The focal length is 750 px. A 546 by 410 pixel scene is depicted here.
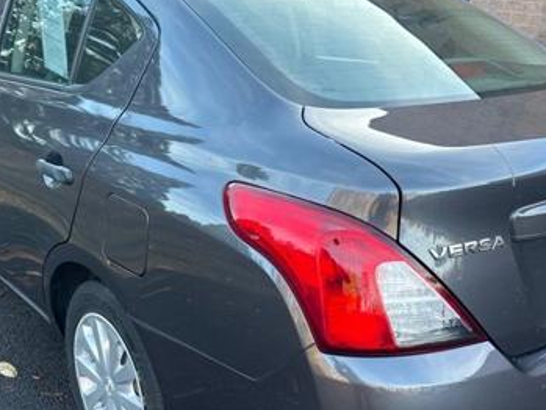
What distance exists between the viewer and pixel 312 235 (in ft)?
5.40

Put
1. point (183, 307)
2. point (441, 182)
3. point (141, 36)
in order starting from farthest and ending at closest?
point (141, 36), point (183, 307), point (441, 182)

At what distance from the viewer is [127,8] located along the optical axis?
7.88 feet

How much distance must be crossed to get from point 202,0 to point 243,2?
0.47ft

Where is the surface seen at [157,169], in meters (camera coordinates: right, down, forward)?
(-0.31, -0.09, 2.04)

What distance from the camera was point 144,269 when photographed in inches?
81.4

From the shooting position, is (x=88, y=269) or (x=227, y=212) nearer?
(x=227, y=212)

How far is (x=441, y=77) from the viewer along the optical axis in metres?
2.29

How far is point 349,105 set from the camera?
202 cm

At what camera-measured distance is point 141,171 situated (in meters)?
2.09

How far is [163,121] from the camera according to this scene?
211 centimetres

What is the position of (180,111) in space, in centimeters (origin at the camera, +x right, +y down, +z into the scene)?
(-25, -25, 208)

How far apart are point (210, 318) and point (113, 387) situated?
746 mm

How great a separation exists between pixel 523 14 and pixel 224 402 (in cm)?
1220

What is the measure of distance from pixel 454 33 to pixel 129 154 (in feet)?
4.17

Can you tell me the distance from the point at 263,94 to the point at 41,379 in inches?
69.6

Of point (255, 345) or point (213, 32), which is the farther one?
point (213, 32)

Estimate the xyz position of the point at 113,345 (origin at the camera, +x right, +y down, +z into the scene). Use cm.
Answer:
(-50, 44, 240)

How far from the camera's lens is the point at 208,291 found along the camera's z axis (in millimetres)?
1859

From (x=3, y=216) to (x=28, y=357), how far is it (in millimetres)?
707

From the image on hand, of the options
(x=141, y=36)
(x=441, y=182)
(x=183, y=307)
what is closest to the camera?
(x=441, y=182)

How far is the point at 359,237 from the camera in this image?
1619mm

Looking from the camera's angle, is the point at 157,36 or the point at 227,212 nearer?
the point at 227,212
